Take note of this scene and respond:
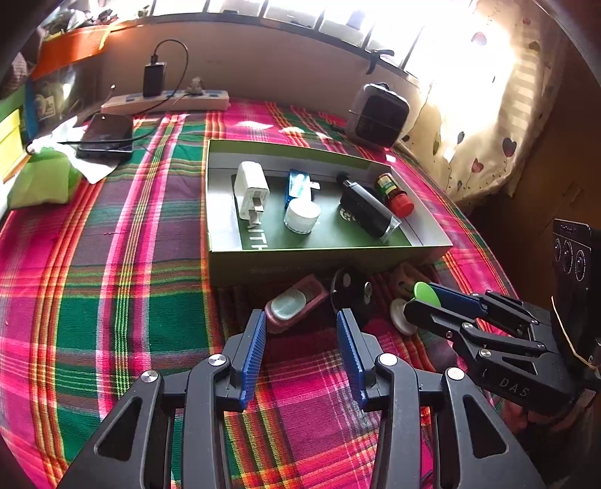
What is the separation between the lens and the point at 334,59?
1.408 feet

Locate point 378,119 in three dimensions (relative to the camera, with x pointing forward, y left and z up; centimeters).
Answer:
(38.2, -15.6, 26.8)

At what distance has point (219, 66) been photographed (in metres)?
0.383

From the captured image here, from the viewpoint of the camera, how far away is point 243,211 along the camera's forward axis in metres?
0.181

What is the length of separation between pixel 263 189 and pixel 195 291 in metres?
0.089

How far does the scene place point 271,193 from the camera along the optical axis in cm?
22.2

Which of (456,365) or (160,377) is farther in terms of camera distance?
(456,365)

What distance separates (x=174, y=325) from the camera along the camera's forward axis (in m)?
0.120

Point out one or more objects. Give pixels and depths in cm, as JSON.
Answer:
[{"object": "pink case", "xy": [297, 307], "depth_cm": 13.0}]

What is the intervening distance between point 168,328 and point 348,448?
130 millimetres

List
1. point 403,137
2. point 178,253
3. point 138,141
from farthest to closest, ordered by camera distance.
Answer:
1. point 403,137
2. point 138,141
3. point 178,253

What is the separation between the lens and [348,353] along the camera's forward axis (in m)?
0.089

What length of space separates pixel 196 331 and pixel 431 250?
8.45 inches

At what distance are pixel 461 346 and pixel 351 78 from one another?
2.117 feet

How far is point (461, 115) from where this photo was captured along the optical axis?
46.5cm

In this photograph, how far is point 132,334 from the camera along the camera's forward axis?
0.106 m

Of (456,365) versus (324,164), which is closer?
(456,365)

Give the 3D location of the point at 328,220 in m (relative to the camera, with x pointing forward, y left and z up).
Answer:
(0.222, -0.028, 0.034)
